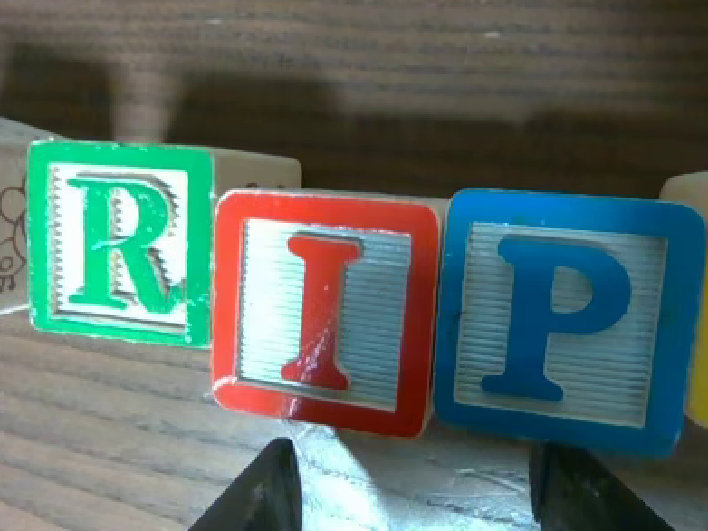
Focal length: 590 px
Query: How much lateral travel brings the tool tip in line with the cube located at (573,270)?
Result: Right: 2.0 cm.
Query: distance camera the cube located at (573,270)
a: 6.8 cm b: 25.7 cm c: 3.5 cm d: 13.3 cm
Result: a
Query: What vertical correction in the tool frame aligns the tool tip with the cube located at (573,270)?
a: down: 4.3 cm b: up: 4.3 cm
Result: b
